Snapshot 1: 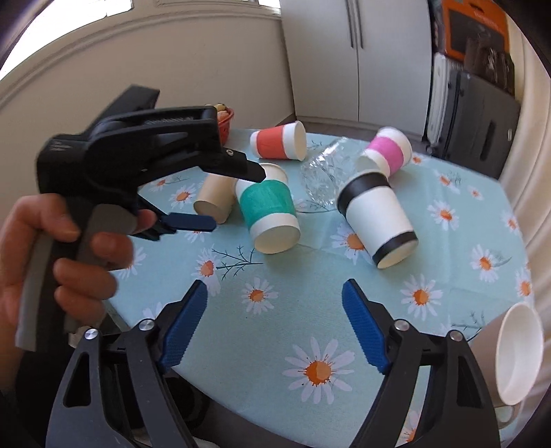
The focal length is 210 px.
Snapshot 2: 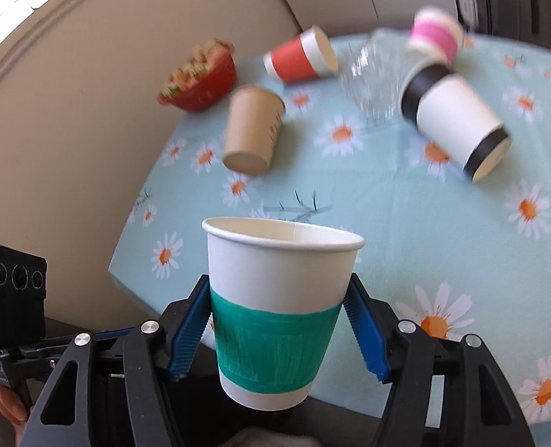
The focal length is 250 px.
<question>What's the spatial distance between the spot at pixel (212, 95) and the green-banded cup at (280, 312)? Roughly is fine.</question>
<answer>42 cm</answer>
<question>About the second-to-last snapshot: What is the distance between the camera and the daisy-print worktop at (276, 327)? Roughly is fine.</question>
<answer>19 cm</answer>
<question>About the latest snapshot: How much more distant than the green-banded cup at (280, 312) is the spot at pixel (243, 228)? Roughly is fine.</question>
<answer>4 cm</answer>
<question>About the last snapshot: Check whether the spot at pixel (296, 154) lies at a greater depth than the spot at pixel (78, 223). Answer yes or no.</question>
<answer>no</answer>
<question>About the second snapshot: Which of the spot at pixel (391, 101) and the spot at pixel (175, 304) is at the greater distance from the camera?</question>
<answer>the spot at pixel (391, 101)</answer>
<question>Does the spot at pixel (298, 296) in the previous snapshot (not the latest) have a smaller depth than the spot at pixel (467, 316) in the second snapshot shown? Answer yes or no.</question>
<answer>no</answer>
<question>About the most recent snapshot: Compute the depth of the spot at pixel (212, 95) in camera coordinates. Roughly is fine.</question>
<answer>39 cm</answer>
